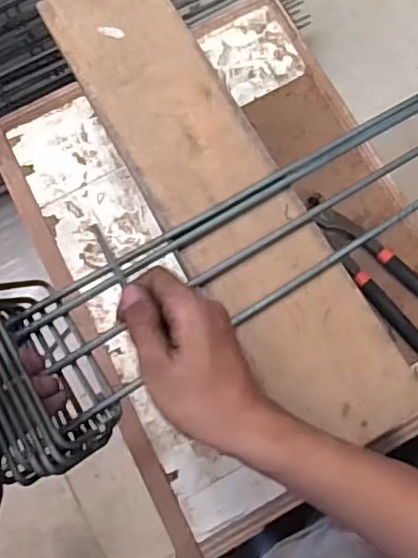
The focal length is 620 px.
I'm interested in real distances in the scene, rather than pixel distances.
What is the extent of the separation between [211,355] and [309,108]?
38.6 cm

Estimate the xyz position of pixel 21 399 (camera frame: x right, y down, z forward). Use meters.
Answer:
(-0.119, 0.075, 0.409)

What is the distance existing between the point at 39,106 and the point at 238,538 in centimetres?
49.0

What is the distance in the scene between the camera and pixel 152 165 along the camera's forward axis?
496 millimetres

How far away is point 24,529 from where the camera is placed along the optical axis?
137.7 centimetres

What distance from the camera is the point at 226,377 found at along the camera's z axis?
1.202 feet

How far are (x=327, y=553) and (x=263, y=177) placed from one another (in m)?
0.302

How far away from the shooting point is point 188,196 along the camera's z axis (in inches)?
19.23

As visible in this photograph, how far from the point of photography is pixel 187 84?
0.505m

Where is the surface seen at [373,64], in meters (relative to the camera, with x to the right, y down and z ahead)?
(0.493, -0.643, 1.774)

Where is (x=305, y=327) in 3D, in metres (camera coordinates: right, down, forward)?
(0.073, 0.035, 0.466)

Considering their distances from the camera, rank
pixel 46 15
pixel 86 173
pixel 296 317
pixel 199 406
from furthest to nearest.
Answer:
1. pixel 86 173
2. pixel 46 15
3. pixel 296 317
4. pixel 199 406

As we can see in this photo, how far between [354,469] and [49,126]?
1.599ft

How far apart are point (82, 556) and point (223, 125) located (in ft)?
4.132

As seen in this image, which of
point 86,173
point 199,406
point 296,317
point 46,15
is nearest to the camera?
point 199,406

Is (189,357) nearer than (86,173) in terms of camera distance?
Yes

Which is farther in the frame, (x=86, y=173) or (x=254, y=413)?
(x=86, y=173)

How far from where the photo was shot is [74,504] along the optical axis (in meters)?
1.458

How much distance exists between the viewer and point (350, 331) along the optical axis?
46.0cm

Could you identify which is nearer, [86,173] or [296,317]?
[296,317]

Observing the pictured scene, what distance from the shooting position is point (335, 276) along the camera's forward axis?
47.1cm

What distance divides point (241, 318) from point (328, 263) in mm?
78

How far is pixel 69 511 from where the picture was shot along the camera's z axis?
1.453m
